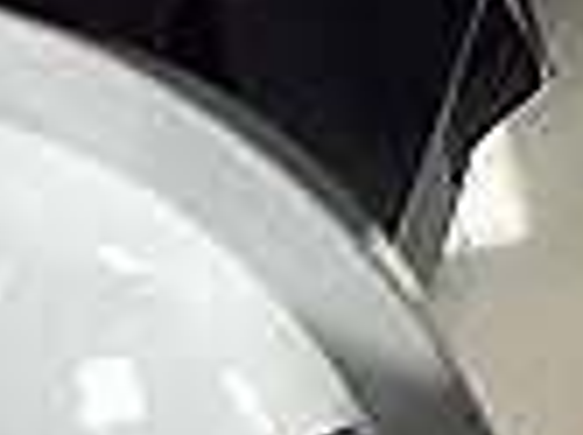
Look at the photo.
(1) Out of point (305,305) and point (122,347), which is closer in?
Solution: point (305,305)
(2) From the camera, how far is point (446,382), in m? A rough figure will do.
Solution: 0.11 meters
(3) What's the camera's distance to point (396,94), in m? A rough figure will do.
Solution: 0.41 meters
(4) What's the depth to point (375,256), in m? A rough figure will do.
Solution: 0.11 meters
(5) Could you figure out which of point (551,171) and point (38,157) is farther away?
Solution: point (551,171)
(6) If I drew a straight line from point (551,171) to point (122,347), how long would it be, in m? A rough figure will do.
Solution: 0.63 meters
